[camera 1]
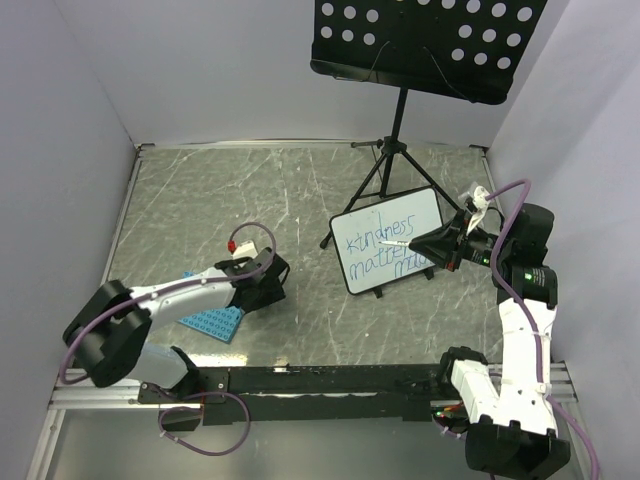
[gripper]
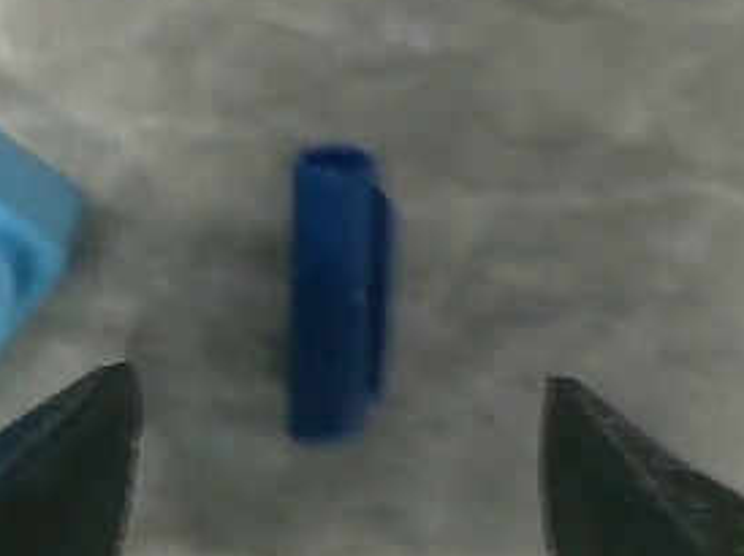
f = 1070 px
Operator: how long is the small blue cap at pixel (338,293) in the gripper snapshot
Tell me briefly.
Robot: Roughly 0.043m.
